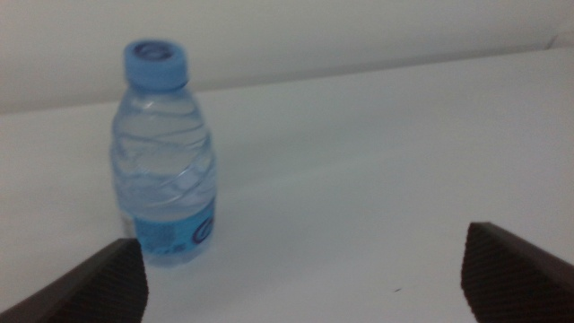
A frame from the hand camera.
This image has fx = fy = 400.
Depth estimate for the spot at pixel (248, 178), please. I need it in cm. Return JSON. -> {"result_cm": 38.4}
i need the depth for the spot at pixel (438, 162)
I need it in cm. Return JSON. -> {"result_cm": 43.5}
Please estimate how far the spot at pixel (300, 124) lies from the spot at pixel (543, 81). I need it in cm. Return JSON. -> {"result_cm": 39.2}
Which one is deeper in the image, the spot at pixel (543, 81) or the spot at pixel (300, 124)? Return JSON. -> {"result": "spot at pixel (543, 81)"}
